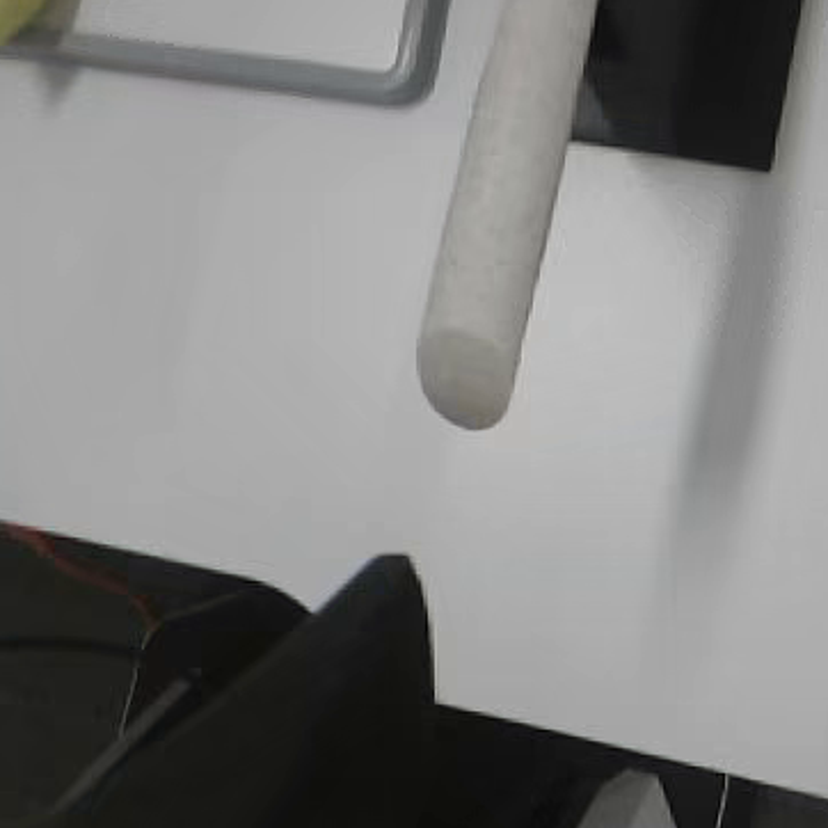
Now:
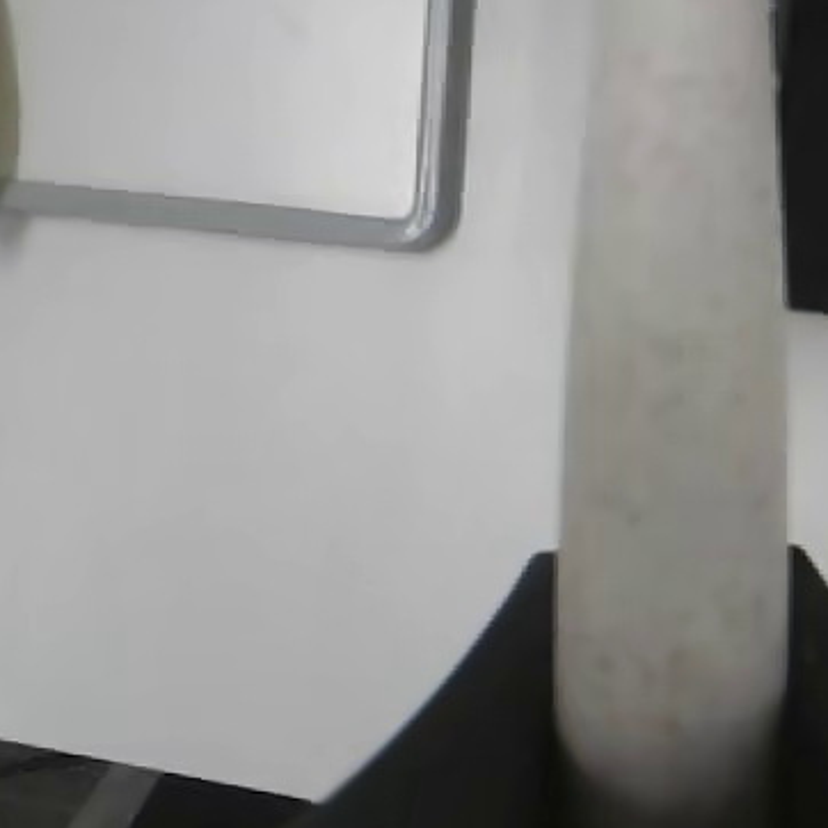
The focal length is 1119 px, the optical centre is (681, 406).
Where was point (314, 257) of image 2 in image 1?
[312, 107]
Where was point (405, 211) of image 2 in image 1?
[391, 64]
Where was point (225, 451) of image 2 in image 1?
[218, 270]
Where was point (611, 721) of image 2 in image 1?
moved
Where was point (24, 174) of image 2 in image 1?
[80, 28]
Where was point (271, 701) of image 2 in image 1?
[232, 495]
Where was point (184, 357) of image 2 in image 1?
[192, 189]
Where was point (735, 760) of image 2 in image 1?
moved
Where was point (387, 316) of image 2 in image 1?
[368, 158]
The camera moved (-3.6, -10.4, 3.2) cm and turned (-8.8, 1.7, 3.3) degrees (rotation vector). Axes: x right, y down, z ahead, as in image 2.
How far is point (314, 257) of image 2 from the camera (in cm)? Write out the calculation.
In image 1: (312, 107)
Lens distortion: small
Without the rotation = (312, 107) rotated by (8.8, -1.7, -3.3) degrees = (231, -66)
Shift in y = -66 - 257 = -323 px
Pixels from centre = -66 - 406 = -472 px
Depth = (focal length · move down - pixels from centre · move ahead) / shift = (1119 · (-10.4) - (-472) · 3.2) / (-323) = (-11637.6 - (-1510.4)) / (-323) = -10127.2 / (-323) = 31.4 cm
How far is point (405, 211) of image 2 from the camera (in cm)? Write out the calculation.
In image 1: (391, 64)
Lens distortion: small
Without the rotation = (391, 64) rotated by (8.8, -1.7, -3.3) degrees = (310, -119)
Shift in y = -119 - 211 = -330 px
Pixels from centre = -119 - 406 = -525 px
Depth = (focal length · move down - pixels from centre · move ahead) / shift = (1119 · (-10.4) - (-525) · 3.2) / (-330) = (-11637.6 - (-1680)) / (-330) = -9957.6 / (-330) = 30.2 cm
